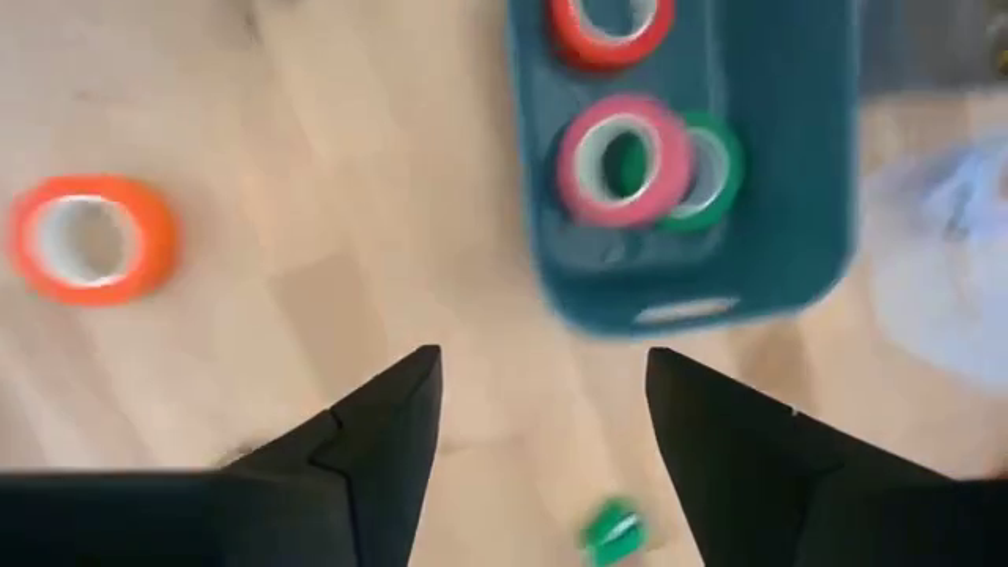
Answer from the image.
The span of the pink tape roll from edge to edge is 64mm.
